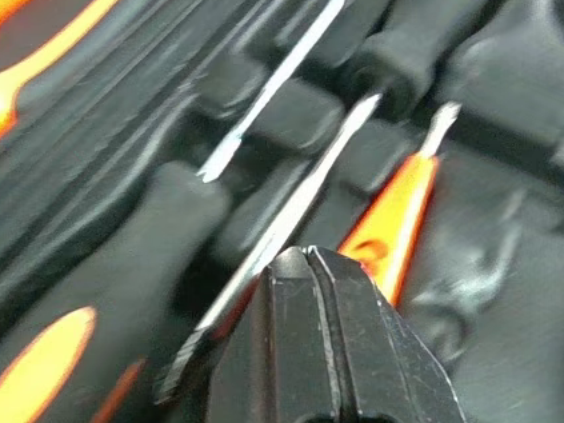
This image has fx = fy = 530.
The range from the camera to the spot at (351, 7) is 15.5 centimeters.
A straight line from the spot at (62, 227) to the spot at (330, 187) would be 5.6 centimeters long.
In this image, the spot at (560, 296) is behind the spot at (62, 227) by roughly 2.2 centimeters.
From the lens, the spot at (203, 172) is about 11.5 centimeters away.
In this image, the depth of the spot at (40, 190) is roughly 10.2 centimeters.
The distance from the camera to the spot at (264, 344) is 6.9 centimeters.
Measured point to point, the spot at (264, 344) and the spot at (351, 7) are 11.7 centimeters apart.
